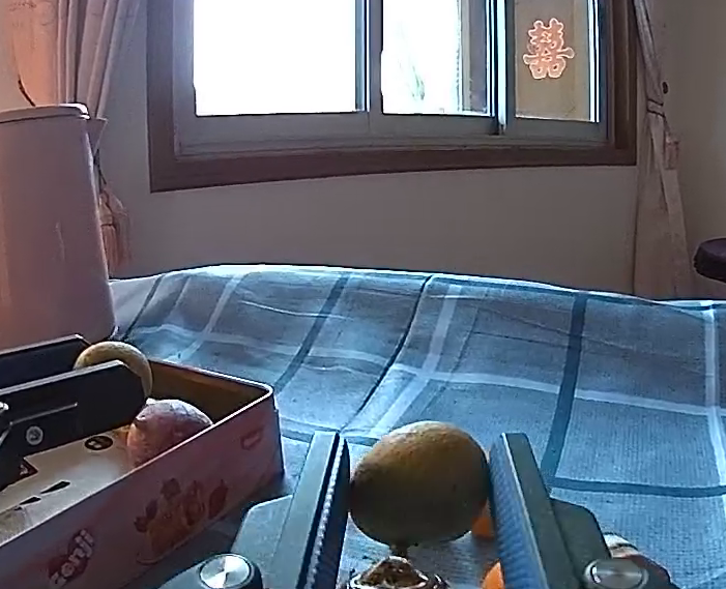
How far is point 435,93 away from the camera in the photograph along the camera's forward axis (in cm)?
183.0

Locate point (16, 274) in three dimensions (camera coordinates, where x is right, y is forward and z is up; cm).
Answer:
(-30.4, 49.7, 1.6)

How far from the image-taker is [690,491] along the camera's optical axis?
0.30 metres

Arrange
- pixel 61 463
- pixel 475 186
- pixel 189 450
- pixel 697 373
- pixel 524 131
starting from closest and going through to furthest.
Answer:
pixel 189 450 < pixel 61 463 < pixel 697 373 < pixel 475 186 < pixel 524 131

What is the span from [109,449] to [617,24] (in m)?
2.40

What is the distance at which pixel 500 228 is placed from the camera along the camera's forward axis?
191.8 centimetres

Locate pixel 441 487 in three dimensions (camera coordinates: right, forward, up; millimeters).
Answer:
(14, 116, -36)

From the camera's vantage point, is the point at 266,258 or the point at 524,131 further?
the point at 524,131

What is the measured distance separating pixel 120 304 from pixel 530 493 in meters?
0.62

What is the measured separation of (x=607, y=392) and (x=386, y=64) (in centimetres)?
146.7

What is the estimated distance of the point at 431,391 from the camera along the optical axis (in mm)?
435

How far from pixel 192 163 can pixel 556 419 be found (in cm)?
110.8

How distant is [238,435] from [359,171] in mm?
1320

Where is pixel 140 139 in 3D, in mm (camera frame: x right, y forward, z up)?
(-466, 1240, 319)

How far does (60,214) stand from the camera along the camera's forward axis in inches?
20.09

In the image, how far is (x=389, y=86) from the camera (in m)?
1.72

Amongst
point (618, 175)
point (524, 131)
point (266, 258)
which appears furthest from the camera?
point (618, 175)

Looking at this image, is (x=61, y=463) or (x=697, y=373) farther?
(x=697, y=373)

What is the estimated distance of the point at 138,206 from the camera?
1.26 m

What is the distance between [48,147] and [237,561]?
1.664 feet

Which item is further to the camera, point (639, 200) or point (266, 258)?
point (639, 200)

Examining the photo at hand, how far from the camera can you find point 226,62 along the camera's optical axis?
1.41m

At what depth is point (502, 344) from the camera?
18.37 inches
